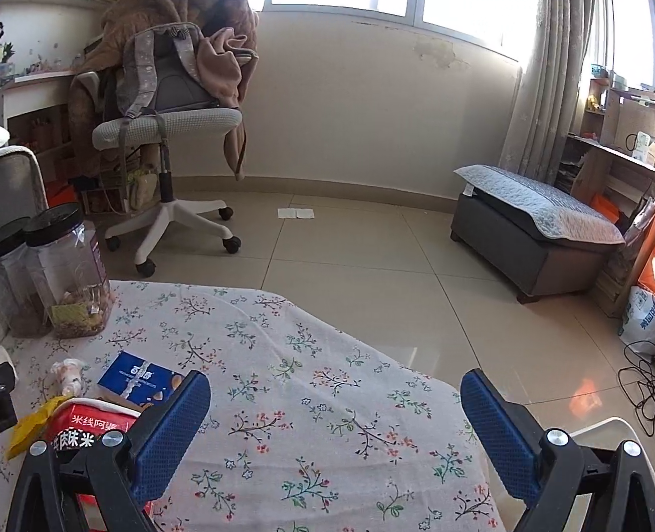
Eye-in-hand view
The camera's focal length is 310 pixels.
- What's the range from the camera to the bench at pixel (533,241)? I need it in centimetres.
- 88.0 centimetres.
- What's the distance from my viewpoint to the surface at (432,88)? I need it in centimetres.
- 139.3 centimetres.
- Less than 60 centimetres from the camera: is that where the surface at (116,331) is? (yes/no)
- Yes.
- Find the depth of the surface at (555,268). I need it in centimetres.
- 87.8 centimetres.
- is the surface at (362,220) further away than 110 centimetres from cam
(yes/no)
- Yes.
